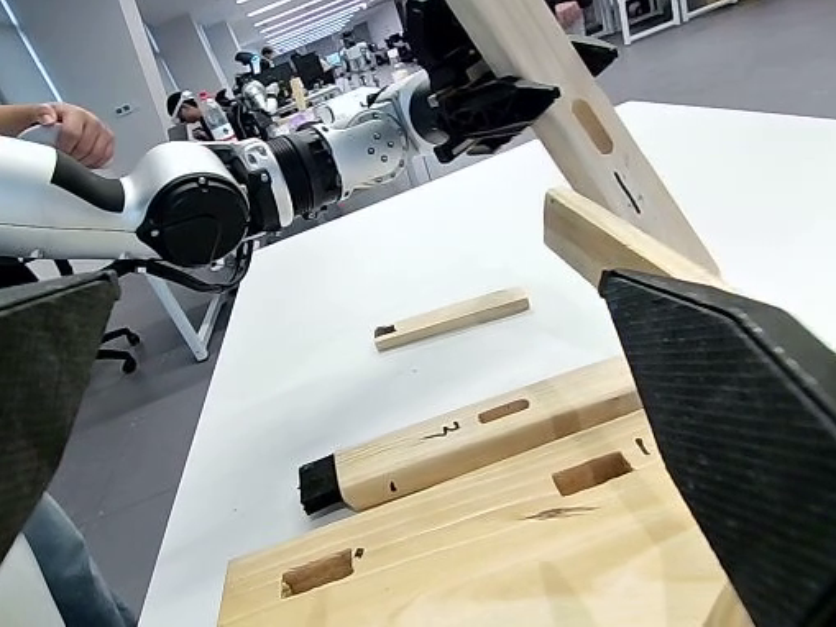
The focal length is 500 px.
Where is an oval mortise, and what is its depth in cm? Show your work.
Pixel: (582, 109)
Edge pixels: (575, 100), (610, 152)
Apparent size = sqrt((610 - 575)**2 + (152 - 100)**2) = 63 px
Physical size ~ 3.4 cm
Depth = focal length * physical size / apparent size = 500 * 3.4 / 63 = 27.0 cm
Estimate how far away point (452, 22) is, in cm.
29.4
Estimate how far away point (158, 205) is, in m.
0.296
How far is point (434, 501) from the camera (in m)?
0.247
